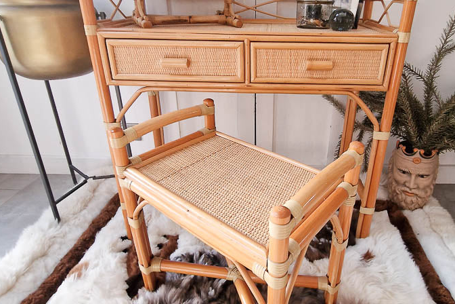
[request] From where this photo was taken, how far away is the bearded face planter at (412, 175) (feet)? Leave out the unit.
[reply] 3.9
[request] Tell me how far into the scene the spot at (341, 49) sits, measured from the camera. I need it in feet. Leave out the unit.
[reply] 2.9
[request] Please tell me the depth of the spot at (418, 292) as seen from the camera. I need it in feet. Leave out the unit.
[reply] 3.1
[request] What's the camera's distance to the spot at (95, 159) (feet)? Leave out the unit.
[reply] 5.0
